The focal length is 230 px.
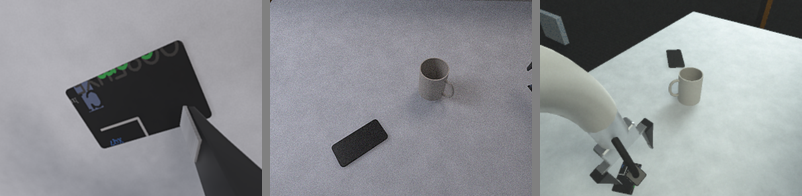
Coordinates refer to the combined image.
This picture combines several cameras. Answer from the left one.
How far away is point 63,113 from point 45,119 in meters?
0.018

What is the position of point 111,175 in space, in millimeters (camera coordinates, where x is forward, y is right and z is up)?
(187, -16, -64)

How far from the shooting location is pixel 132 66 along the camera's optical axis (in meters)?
0.139

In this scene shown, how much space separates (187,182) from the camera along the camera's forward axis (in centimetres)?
17.3

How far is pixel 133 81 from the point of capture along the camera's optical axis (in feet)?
0.470

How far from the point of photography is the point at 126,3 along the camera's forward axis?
0.407ft

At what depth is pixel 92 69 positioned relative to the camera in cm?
14.7

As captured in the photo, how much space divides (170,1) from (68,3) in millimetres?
58

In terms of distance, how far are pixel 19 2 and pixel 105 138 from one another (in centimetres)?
10.5

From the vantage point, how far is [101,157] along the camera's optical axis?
0.180 metres

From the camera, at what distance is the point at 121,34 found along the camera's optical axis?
132 mm

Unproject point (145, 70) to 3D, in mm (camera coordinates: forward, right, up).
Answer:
(138, 9, 17)

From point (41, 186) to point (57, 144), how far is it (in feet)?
0.196

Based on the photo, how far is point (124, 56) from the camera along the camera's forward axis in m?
0.138

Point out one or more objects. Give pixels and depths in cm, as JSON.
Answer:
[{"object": "card", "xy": [140, 96], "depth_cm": 14.7}]
